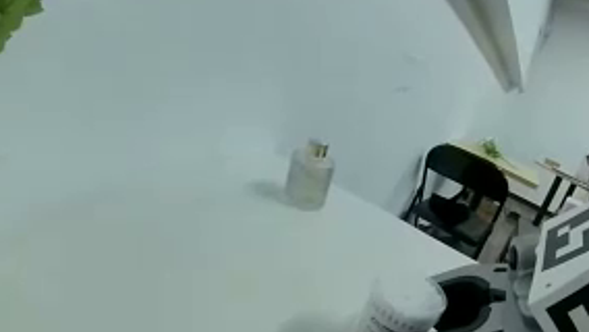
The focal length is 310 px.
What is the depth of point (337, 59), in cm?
68.5
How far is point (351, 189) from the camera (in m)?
1.062
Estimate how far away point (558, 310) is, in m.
0.124
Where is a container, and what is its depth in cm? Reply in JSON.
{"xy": [407, 306], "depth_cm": 21.0}
